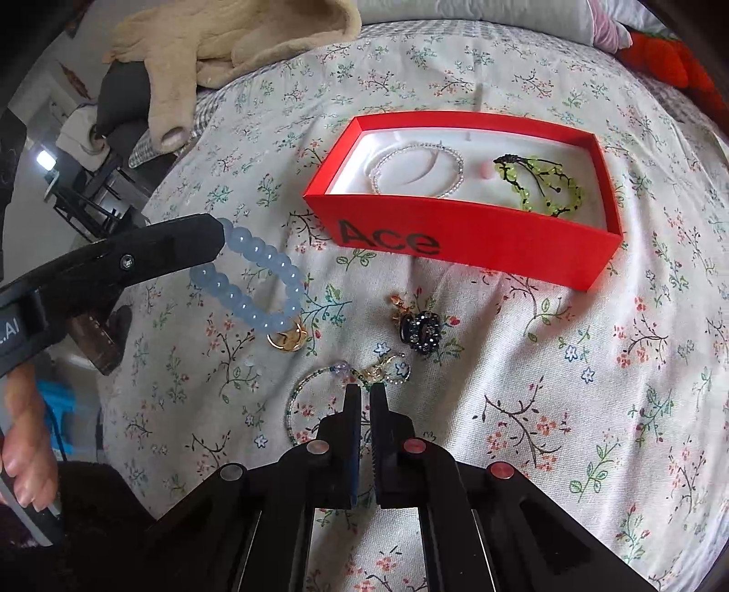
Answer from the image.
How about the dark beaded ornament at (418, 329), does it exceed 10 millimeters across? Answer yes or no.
Yes
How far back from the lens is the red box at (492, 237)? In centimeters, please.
The depth is 13.1 centimeters.
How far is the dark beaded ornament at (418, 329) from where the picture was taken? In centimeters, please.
That's 15.1 centimeters.
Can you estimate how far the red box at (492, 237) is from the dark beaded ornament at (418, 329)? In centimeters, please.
I get 6.4 centimeters.
